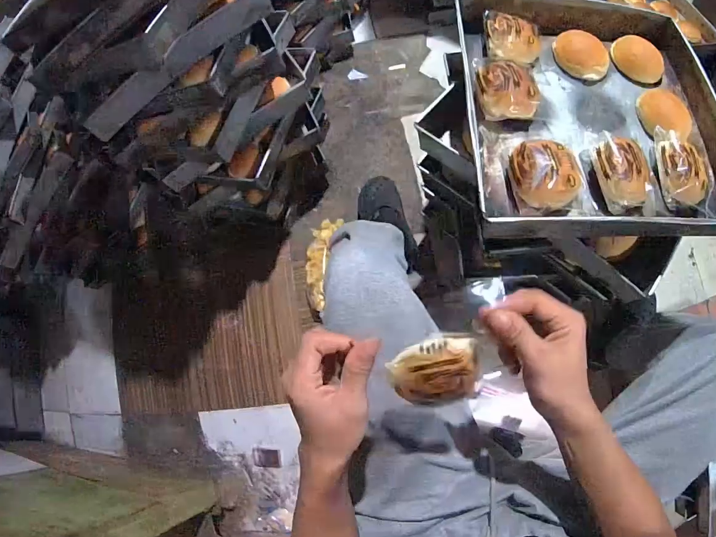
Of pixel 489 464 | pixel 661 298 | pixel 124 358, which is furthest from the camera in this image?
pixel 124 358

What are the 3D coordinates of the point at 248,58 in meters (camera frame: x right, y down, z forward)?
(-0.231, -0.419, 0.659)

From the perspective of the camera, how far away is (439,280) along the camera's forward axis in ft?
3.25

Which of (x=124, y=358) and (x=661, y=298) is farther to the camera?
(x=124, y=358)

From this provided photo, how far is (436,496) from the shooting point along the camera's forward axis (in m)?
0.42

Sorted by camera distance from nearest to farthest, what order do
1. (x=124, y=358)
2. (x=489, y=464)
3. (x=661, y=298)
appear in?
(x=489, y=464)
(x=661, y=298)
(x=124, y=358)

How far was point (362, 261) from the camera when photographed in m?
0.50

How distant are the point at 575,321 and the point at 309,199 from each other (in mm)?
918

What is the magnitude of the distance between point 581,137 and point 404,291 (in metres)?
0.34

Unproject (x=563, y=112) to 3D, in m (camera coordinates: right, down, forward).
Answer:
(0.294, -0.230, 0.461)

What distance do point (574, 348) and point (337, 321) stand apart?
0.28m

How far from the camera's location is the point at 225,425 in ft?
3.38

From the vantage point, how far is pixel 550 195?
16.01 inches

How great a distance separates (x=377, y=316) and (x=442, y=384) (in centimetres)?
13.8

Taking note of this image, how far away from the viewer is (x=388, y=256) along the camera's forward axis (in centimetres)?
53.9

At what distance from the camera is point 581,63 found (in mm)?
446

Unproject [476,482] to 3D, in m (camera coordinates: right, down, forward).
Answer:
(0.151, 0.288, 0.433)

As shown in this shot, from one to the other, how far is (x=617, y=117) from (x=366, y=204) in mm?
676

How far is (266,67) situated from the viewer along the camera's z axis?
0.71 m

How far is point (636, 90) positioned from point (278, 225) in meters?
0.94

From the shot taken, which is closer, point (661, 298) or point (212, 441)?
point (661, 298)

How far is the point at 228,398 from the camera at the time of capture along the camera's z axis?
105.3 cm
